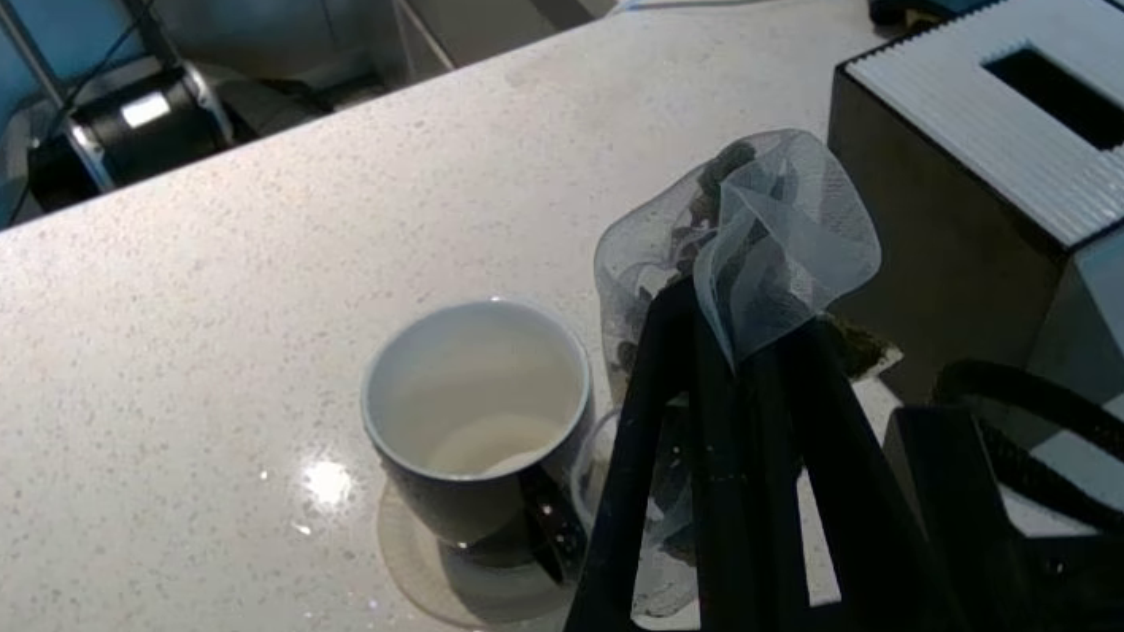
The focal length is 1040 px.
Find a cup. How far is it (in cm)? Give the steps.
Location: (480, 393)
Opposite edges: (367, 433), (582, 442)
Size in the image = √((582 - 367)² + (442 - 433)²) = 215 px
True size ≈ 8.4 cm
Depth = focal length × true size / size in the image = 1040 × 8.4 / 215 = 40.6 cm
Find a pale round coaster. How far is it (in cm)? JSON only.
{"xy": [472, 594], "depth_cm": 45.0}
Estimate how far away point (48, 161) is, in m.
1.450
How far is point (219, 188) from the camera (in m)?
0.626
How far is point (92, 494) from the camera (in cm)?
49.0
